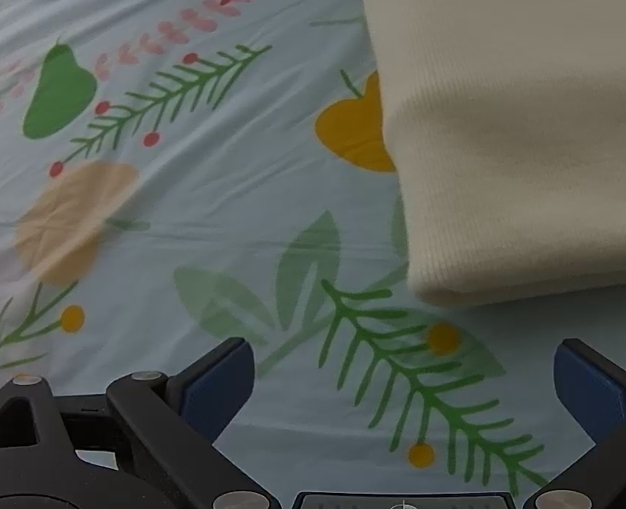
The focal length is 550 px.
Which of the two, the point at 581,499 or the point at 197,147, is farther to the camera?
the point at 197,147

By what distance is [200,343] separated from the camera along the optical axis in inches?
9.10

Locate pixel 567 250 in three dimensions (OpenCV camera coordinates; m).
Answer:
(0.092, -0.001, 0.184)

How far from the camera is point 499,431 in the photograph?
0.638 ft

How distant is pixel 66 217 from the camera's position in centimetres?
27.6

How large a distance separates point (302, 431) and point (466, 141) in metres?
0.131

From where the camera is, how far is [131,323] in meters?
0.241

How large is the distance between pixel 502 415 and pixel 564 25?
0.580ft

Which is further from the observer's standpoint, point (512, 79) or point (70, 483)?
point (512, 79)

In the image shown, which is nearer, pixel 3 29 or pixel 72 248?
pixel 72 248

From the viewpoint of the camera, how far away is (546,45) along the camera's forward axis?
214 mm

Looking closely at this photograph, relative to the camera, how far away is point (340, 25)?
0.306m

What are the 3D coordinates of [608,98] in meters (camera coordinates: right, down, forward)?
(0.123, -0.066, 0.200)

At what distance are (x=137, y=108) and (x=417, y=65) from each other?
0.171m

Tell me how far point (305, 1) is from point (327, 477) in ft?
0.901

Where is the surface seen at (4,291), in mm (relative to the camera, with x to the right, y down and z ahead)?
(-167, 22, 261)

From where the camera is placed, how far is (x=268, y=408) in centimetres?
21.5

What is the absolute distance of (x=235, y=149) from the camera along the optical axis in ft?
0.907

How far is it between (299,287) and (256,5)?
0.654 feet

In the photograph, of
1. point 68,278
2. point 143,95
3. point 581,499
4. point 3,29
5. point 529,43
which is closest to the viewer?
point 581,499

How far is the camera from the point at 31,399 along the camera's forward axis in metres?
0.090

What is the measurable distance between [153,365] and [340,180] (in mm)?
121

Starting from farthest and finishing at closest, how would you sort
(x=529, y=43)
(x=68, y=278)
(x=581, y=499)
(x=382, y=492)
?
1. (x=68, y=278)
2. (x=529, y=43)
3. (x=382, y=492)
4. (x=581, y=499)
